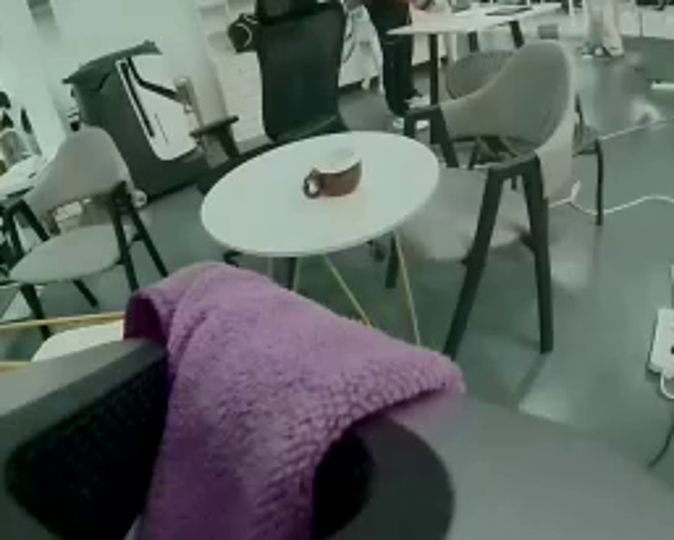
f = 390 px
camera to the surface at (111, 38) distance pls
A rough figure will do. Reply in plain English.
About 2.96 m from the camera.
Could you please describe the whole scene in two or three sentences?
This looks like an indoor office or workspace with a smooth grey floor. A round white table stands in the middle with several chairs around it, and a purple cloth is in the gripper in the foreground. Part of a person and some other furniture can be seen in the background.
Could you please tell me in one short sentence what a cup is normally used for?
A cup is normally used for holding drinks such as coffee or tea.
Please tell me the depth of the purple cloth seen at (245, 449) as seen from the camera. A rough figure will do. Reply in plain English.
0.09 m or so.
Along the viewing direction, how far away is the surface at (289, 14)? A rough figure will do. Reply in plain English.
I'd estimate 1.52 m.
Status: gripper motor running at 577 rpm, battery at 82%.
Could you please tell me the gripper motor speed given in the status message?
The gripper motor speed is 577 rpm.
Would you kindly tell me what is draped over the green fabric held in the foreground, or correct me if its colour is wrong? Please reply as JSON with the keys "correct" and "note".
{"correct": false, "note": "The fabric in the foreground is purple, not green, and nothing appears to be draped over it."}
